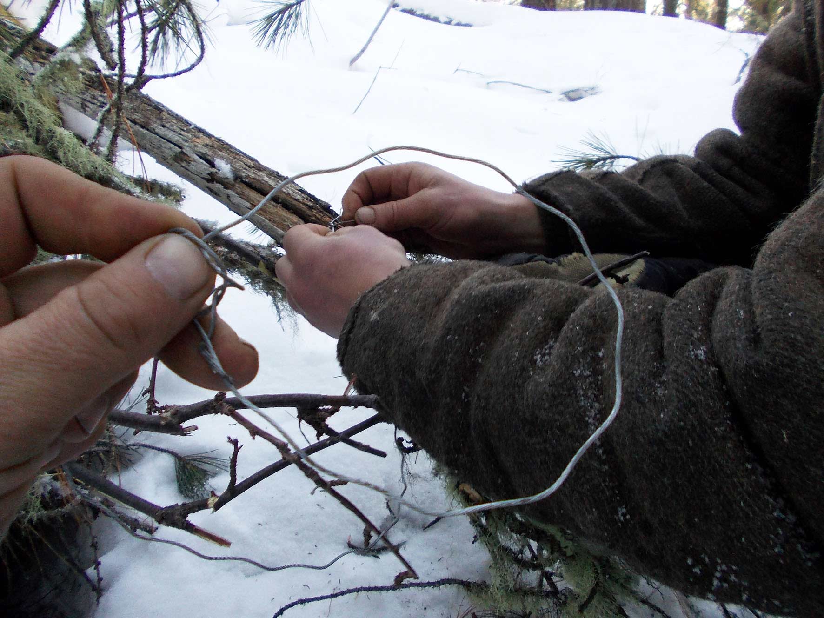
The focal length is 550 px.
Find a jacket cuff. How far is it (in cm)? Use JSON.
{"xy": [549, 220], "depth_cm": 48.6}
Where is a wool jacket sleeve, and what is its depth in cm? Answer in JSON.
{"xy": [709, 178], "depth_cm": 48.4}
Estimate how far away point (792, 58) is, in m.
0.442
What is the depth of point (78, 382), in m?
0.248
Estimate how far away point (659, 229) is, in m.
0.481
